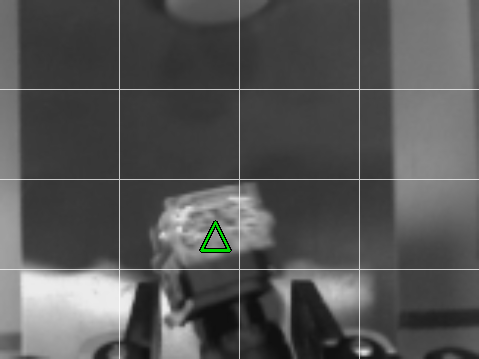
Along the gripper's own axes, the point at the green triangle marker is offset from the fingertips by 0.4 centimetres to the left, 2.8 centimetres up and 0.6 centimetres back.
